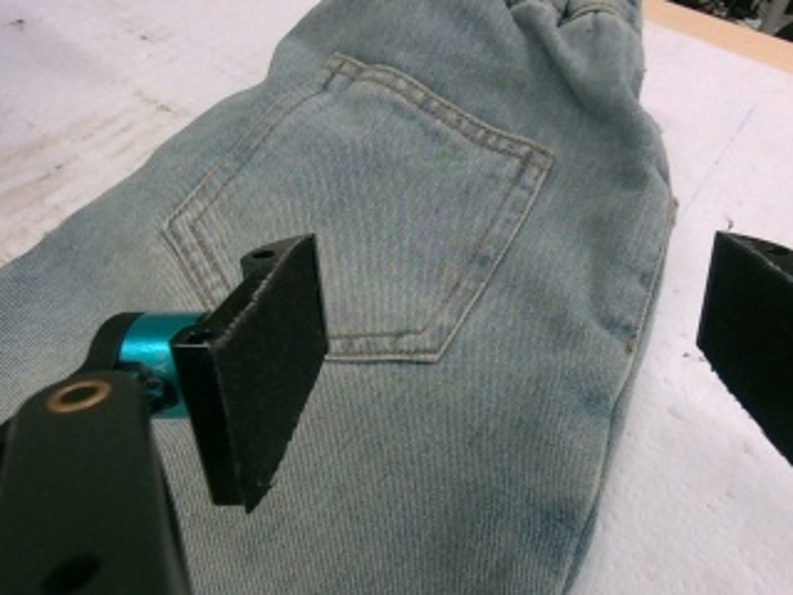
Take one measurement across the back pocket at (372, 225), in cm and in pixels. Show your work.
Real size ≈ 10.0 cm
Opposite edges: (231, 151), (485, 285)
Apparent size = sqrt((485 - 231)^2 + (285 - 151)^2) = 287 px
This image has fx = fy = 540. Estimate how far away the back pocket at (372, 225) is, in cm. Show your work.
Distance from the camera = focal length * real size / apparent size = 540 * 10.0 / 287 = 18.8 cm
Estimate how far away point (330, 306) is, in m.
0.170
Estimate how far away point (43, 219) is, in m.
0.217
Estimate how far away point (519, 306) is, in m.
0.169
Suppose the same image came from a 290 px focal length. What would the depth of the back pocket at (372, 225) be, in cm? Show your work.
Distance from the camera = focal length * real size / apparent size = 290 * 10.0 / 287 = 10.1 cm
